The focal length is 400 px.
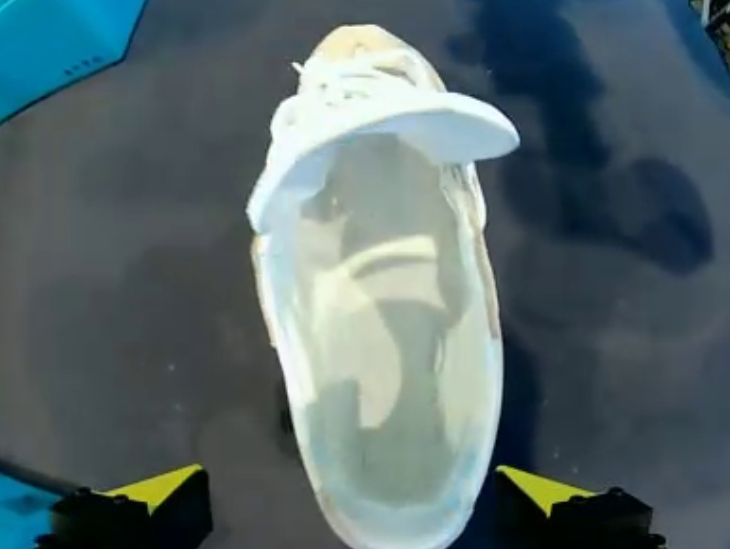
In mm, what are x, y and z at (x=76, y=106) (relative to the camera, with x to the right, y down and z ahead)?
(-285, -180, 301)

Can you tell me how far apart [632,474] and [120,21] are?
586 mm

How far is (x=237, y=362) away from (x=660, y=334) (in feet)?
0.945

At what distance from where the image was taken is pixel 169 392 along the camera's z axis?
9.34 inches

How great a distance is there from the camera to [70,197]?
10.91 inches

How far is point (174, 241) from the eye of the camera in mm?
258

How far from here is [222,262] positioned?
0.252m

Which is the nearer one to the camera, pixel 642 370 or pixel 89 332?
pixel 642 370

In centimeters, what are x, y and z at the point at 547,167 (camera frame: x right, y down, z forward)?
(12.5, -7.6, 24.9)

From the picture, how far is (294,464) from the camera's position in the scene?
8.77 inches

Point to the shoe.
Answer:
[384, 334]

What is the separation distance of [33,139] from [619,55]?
1.904 ft

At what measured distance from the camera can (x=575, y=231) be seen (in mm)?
239

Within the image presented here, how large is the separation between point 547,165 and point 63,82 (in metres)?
0.468

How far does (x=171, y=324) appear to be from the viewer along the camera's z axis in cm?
24.6

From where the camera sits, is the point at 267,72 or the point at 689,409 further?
the point at 267,72

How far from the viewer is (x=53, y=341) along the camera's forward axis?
25.2cm

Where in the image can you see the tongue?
(403, 129)

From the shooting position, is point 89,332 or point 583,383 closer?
point 583,383

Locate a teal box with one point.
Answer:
[55,0]
